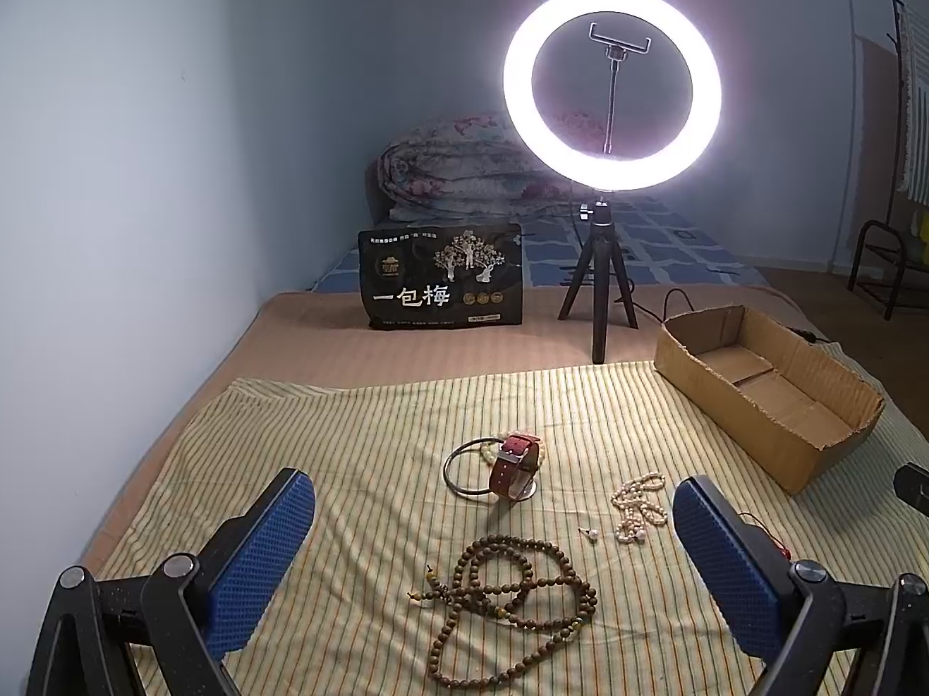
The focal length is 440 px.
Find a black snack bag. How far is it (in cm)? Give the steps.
Pixel: (418, 274)
Edge pixels: (360, 278), (521, 274)
Size in the image = √((521 - 360)² + (278 - 274)²) = 161 px
Real size ≈ 23.4 cm
Depth = focal length × real size / size in the image = 440 × 23.4 / 161 = 64.0 cm
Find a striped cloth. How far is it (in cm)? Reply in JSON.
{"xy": [364, 688], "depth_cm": 21.5}
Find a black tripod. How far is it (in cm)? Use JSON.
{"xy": [599, 249], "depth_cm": 53.5}
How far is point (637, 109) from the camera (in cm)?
149.4
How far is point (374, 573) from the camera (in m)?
0.297
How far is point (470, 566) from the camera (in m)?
0.303
